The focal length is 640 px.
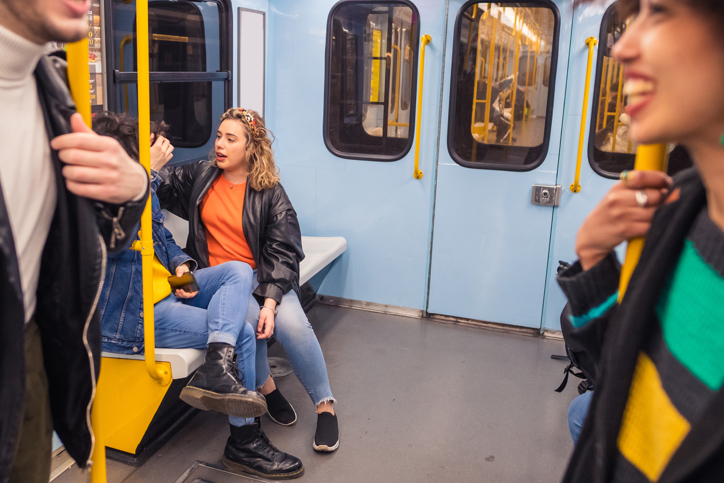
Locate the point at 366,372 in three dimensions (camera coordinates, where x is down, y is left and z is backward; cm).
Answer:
(85, -2, -425)

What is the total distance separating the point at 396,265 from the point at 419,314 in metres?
0.44

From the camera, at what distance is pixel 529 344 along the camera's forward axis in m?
4.92

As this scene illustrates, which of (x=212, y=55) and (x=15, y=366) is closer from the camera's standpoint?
(x=15, y=366)

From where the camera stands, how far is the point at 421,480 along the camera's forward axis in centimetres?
318

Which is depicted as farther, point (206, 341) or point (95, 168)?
point (206, 341)

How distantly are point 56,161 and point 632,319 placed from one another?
1.14 meters

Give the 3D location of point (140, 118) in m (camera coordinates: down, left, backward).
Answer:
(-0.33, 0.59, -1.64)

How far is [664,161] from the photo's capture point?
4.40 ft

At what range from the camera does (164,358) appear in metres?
2.88

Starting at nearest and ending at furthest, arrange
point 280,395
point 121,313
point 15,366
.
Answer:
point 15,366
point 121,313
point 280,395

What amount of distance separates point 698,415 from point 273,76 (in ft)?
15.3

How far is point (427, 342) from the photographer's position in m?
4.82

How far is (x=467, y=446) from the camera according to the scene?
3.51 m

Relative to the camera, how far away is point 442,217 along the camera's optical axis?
16.7ft

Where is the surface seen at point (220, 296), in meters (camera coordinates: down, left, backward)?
(0.27, 0.70, -3.10)

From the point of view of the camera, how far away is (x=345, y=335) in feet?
15.8

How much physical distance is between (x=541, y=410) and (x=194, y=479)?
6.83ft

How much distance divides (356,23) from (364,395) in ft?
9.33

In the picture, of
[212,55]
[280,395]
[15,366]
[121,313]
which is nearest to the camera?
[15,366]

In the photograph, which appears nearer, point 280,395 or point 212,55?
point 280,395

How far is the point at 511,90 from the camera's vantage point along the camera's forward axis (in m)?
4.82

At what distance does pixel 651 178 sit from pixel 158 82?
321 cm
